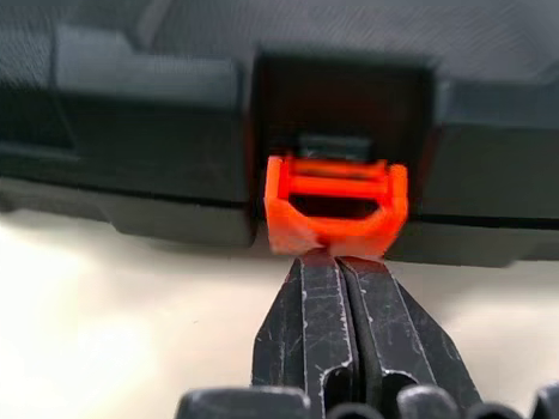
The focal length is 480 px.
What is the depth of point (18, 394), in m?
0.117
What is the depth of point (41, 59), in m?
0.087
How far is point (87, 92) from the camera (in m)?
0.086
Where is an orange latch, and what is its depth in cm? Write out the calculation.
Location: (344, 207)
Endpoints: (265, 203), (408, 210)
Size in pixels = √((408 − 265)² + (210 − 203)²) = 143 px
Actual size ≈ 2.9 cm
Distance = focal length × actual size / size in pixels = 480 × 2.9 / 143 = 9.7 cm
